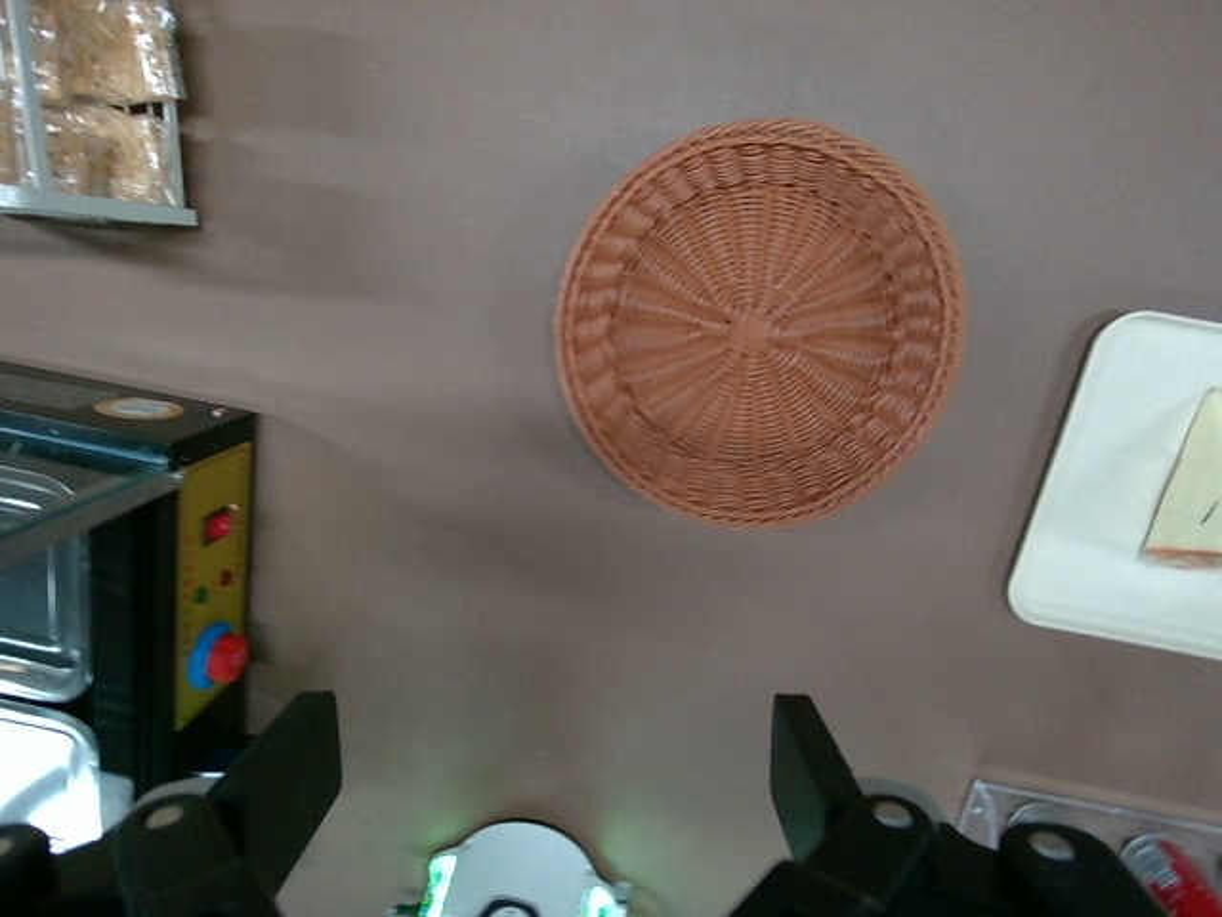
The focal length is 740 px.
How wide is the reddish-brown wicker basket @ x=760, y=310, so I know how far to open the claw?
approx. 11.4 inches

